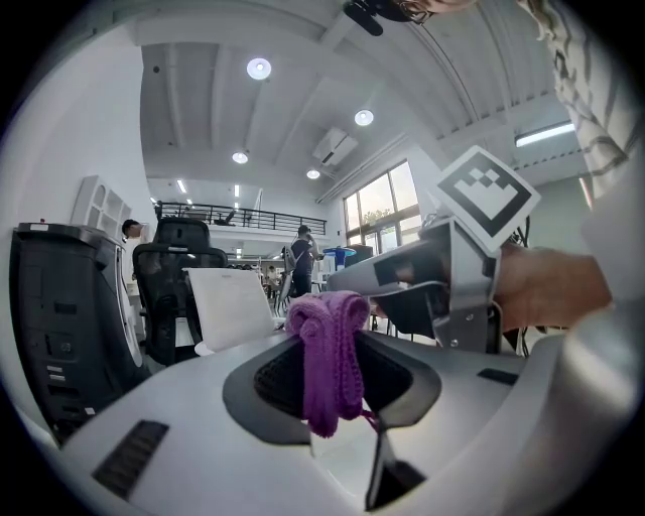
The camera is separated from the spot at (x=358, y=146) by 4.84 m.
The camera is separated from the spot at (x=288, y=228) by 6.76 m.
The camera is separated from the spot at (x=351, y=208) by 6.53 m.
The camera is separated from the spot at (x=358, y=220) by 6.19 m.
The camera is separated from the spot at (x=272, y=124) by 4.07 m.
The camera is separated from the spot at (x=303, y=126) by 4.24 m.
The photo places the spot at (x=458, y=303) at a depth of 0.08 m.
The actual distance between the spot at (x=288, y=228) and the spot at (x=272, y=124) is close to 4.20 m.
